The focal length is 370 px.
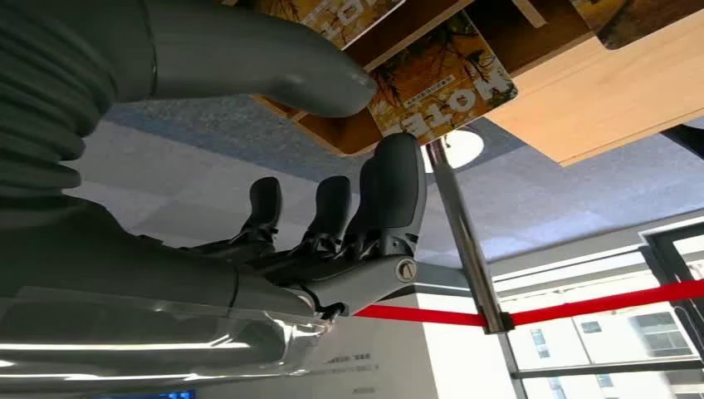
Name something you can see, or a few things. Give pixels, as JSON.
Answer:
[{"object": "rack", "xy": [564, 100]}, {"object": "card", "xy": [441, 87]}]

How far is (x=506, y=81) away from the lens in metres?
0.235

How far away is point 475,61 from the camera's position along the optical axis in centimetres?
24.8
